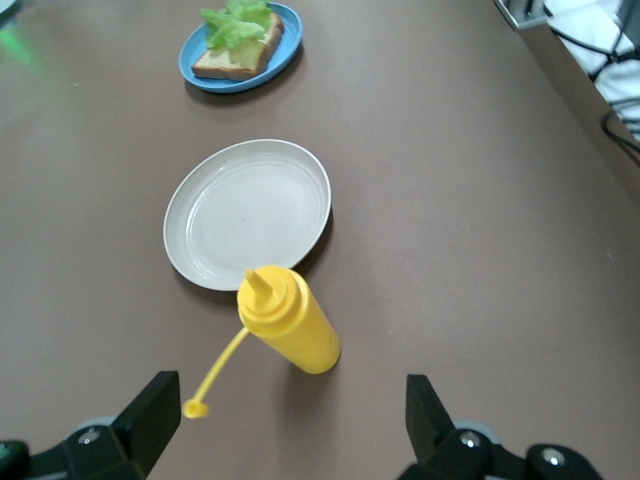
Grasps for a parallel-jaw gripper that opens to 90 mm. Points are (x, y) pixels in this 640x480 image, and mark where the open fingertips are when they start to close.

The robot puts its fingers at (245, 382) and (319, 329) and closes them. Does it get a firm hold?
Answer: No

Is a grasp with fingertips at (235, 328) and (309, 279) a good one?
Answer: Yes

